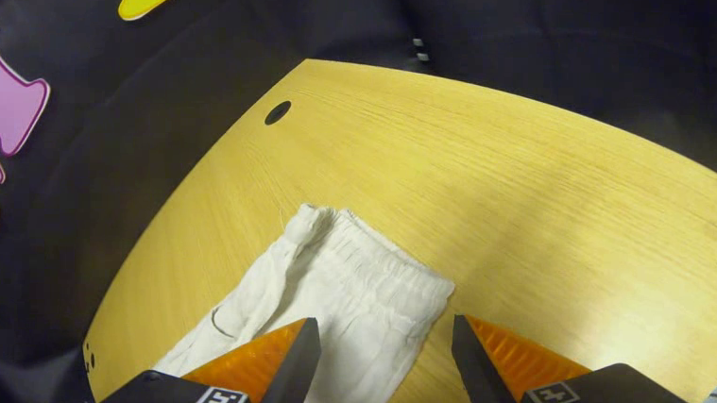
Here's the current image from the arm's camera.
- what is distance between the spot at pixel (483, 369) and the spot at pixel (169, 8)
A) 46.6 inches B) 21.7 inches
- B)
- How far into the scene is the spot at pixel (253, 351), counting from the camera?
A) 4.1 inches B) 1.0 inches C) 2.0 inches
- A)
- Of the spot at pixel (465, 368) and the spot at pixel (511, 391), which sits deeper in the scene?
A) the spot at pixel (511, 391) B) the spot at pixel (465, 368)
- B)
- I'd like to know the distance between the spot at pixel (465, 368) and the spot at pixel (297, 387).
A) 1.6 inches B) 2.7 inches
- B)
